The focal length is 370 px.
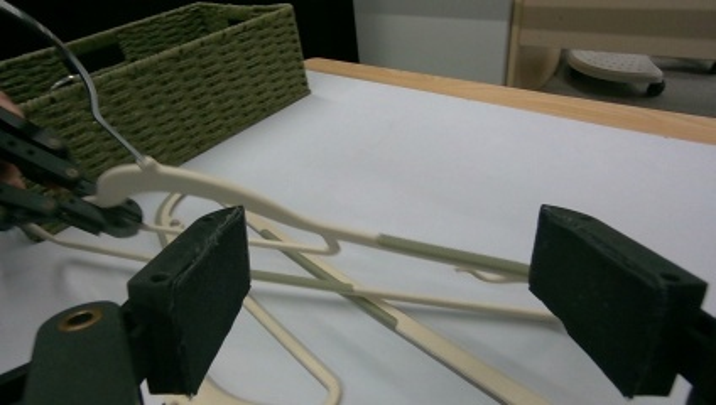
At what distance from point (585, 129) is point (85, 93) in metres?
0.489

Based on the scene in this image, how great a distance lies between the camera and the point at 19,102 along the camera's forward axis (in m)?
0.496

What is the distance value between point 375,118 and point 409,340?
0.968 feet

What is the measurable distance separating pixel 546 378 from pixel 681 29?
136.7 centimetres

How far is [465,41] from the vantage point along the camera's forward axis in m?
1.460

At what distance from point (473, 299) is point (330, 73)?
0.500m

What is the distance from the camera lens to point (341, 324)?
0.238m

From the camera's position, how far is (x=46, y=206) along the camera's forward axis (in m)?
0.210

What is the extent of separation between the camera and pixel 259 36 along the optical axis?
45.5 cm

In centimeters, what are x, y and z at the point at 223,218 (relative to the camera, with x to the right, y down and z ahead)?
(-3.2, 0.4, 8.8)

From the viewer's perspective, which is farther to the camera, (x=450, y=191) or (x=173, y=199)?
(x=173, y=199)

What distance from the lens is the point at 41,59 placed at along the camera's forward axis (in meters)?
0.498

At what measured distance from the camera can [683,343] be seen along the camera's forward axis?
0.065 metres

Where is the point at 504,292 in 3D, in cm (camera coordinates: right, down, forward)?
(9.5, 5.9, 23.8)

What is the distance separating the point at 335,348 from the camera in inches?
8.89

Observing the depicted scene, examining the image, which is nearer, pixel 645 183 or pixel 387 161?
pixel 645 183

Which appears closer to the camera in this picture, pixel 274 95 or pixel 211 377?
pixel 211 377

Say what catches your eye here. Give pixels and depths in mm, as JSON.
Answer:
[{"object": "basket", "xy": [184, 76], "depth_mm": 405}]
